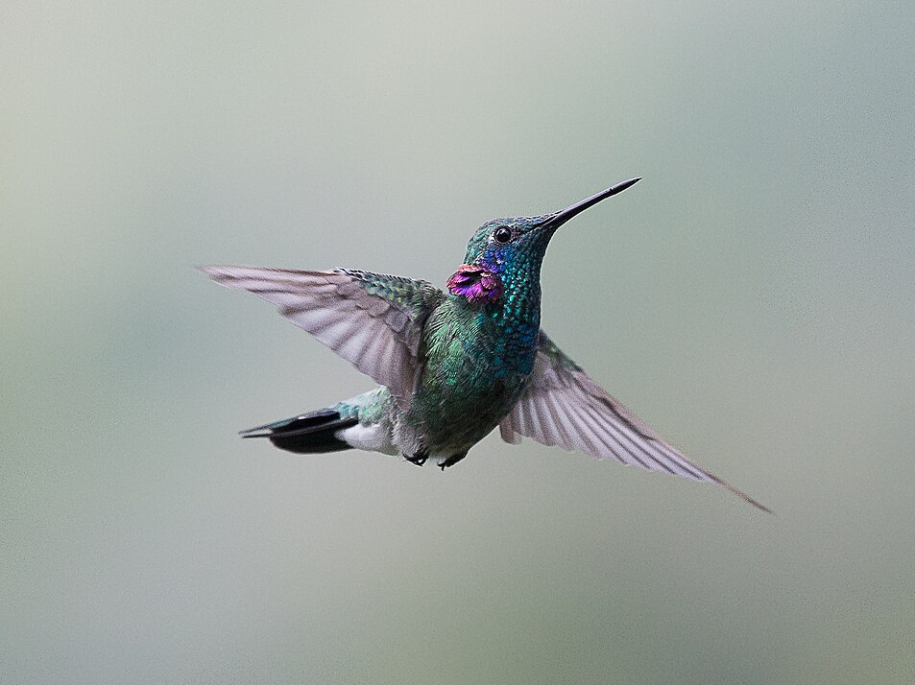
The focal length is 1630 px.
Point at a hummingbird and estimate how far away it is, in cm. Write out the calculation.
Location: (453, 360)
Endpoints: (200, 267), (766, 507)
Apparent size = √((766 - 200)² + (507 - 267)²) = 615 px
Physical size ≈ 11.8 cm
Depth = focal length × physical size / apparent size = 1630 × 11.8 / 615 = 31.3 cm
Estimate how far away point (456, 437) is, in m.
0.323
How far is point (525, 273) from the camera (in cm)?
30.2
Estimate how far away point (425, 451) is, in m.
0.325
